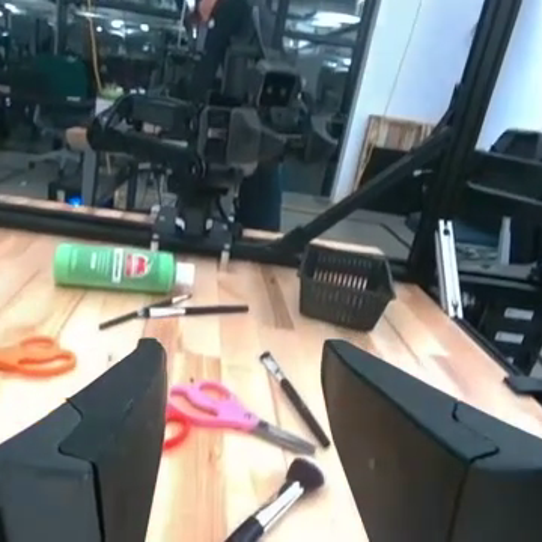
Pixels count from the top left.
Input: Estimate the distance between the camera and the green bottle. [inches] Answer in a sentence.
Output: It's roughly 22.0 inches from the lens.
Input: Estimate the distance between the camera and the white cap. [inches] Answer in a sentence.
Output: It's roughly 23.2 inches from the lens.
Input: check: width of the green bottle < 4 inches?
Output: yep
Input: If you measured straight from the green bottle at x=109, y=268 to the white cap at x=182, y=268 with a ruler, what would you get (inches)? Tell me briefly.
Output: About 3.5 inches apart.
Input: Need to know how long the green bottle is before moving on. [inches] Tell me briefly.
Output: 6.3 inches or so.
